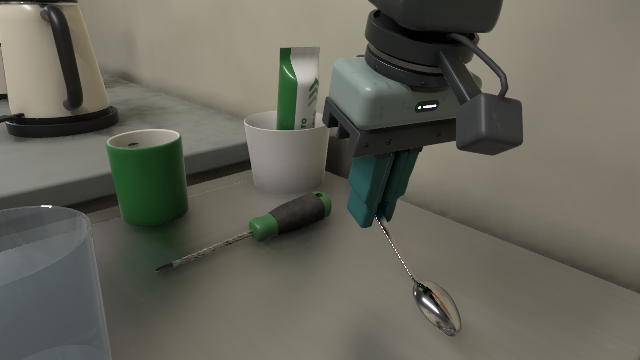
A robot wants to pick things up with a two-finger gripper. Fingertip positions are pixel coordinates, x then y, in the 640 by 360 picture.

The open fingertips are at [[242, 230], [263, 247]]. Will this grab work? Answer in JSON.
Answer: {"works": true}

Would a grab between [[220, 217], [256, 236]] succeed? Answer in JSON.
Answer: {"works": false, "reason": "finger_hits_object"}

